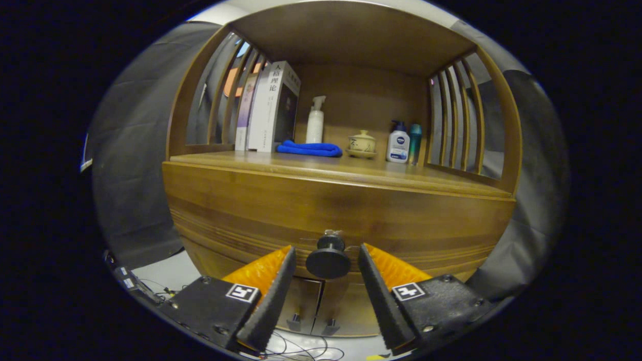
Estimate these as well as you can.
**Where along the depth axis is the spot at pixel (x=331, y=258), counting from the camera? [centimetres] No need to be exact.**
Around 11 centimetres

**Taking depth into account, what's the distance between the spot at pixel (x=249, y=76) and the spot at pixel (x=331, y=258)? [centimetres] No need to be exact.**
Around 48 centimetres

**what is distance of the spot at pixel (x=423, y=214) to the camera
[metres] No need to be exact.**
Around 0.13 metres

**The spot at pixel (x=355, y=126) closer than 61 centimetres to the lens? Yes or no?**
Yes

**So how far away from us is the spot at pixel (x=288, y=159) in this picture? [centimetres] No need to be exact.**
Around 22 centimetres

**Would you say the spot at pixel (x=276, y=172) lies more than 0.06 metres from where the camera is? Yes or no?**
Yes

